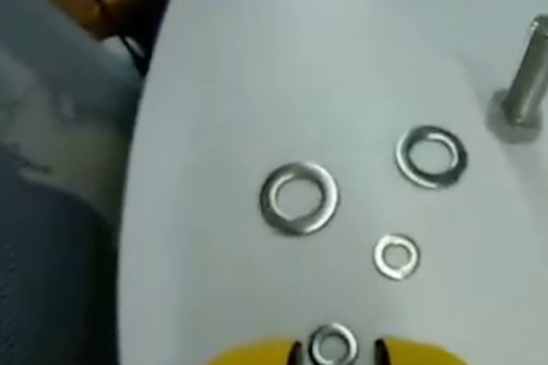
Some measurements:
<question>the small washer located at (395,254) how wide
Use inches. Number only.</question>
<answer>0.8</answer>
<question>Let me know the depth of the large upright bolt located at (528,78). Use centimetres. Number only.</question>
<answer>14.0</answer>
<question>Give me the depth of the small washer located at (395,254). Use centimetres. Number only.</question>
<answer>14.5</answer>
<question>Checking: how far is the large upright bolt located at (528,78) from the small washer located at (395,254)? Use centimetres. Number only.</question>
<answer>10.1</answer>
